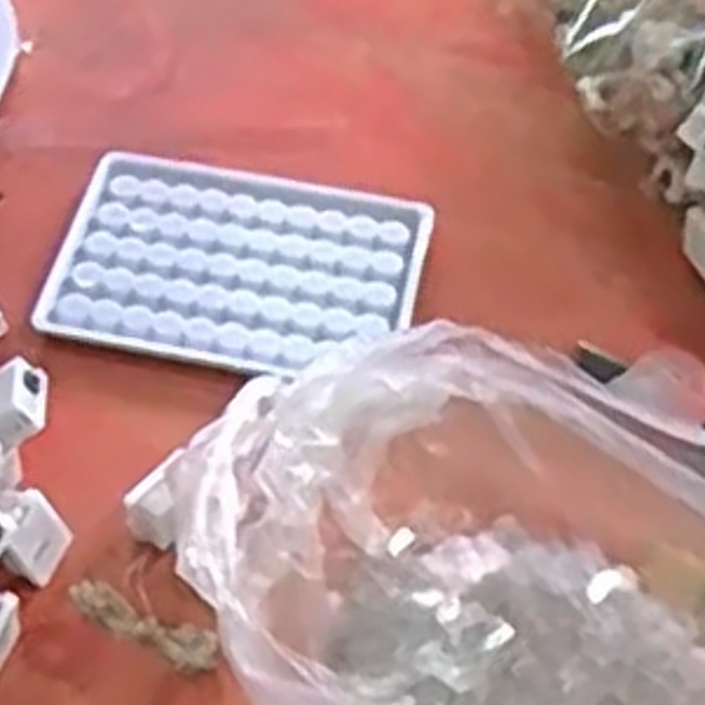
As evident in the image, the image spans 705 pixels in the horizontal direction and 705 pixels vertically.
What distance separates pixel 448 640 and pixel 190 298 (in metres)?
0.159

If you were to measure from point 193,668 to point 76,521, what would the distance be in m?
0.064

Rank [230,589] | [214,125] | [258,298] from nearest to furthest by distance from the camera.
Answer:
[230,589] → [258,298] → [214,125]

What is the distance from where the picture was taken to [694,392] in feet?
1.383

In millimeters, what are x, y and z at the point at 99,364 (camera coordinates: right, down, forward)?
(-88, 4, 505)

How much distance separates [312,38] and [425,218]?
129 mm

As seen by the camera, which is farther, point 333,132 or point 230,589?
point 333,132

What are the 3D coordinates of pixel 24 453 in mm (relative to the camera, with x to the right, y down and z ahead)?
(-104, 32, 460)

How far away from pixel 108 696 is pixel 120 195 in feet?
0.662

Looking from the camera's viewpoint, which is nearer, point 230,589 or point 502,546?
point 230,589

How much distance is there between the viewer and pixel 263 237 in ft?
1.777

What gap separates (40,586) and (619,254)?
0.252 metres

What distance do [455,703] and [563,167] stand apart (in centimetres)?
24.6

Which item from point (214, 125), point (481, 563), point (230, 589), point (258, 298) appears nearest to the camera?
point (230, 589)

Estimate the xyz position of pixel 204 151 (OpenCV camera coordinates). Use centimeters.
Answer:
(-5.9, -8.1, 57.6)

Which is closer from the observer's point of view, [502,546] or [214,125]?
[502,546]

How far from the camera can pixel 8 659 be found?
428 millimetres

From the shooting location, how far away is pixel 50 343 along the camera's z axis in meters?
0.504

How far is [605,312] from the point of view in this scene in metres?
0.540

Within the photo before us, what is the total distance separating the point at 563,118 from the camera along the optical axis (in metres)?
0.612

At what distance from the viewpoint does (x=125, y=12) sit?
0.638 m

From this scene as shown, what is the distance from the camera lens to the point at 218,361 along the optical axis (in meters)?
0.500

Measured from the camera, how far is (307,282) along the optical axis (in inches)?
20.83
